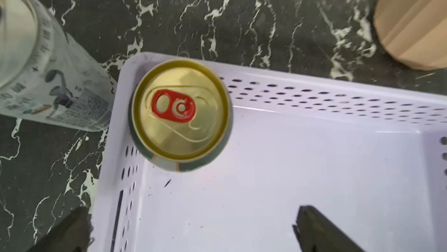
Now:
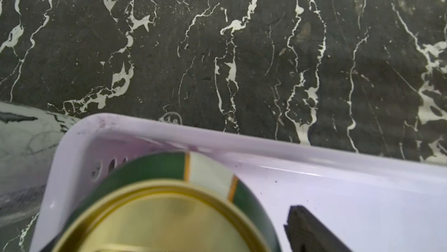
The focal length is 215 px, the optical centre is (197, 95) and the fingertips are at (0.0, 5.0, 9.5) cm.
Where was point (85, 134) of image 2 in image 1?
[136, 63]
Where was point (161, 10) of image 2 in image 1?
[161, 1]
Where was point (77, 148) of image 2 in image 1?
[132, 71]
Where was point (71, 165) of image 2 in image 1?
[130, 78]
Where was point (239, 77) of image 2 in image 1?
[218, 49]
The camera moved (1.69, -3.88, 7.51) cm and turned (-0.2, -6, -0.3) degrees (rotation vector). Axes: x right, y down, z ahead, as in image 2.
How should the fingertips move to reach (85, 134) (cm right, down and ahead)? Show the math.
In image 1: (136, 63)
Lens distortion: small
Without the rotation = (136, 63) rotated by (0.2, 6, 0.3) degrees = (160, 63)
Disparity in x = 160 - 85 = 75 px
Pixels from centre = 160 - 197 = -37 px
Depth = (focal length × move right - pixels from centre × move ahead) / disparity = (215 × 1.69 - (-37) × 7.51) / 75 = (363.35 - (-277.87)) / 75 = 641.22 / 75 = 8.5 cm
Right of the camera ≈ -4.4 cm
Down from the camera ≈ 1.4 cm
Offset = (right, down, depth) - fingertips = (-4.4, 1.4, 8.5) - (0.0, 5.0, 9.5) = (-4.4, -3.6, -1.0) cm
Would closing now pinch that exact spot? no
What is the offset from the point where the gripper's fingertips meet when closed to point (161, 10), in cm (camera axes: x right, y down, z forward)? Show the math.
In image 1: (161, 1)
Lens distortion: small
Without the rotation = (161, 1) rotated by (0.2, 6, 0.3) degrees = (184, 1)
Disparity in x = 184 - 161 = 23 px
Pixels from centre = 184 - 197 = -13 px
Depth = (focal length × move right - pixels from centre × move ahead) / disparity = (215 × 1.69 - (-13) × 7.51) / 23 = (363.35 - (-97.63)) / 23 = 460.98 / 23 = 20.0 cm
Right of the camera ≈ -3.3 cm
Down from the camera ≈ -7.4 cm
Offset = (right, down, depth) - fingertips = (-3.3, -7.4, 20.0) - (0.0, 5.0, 9.5) = (-3.3, -12.4, 10.5) cm
Would closing now pinch that exact spot? no
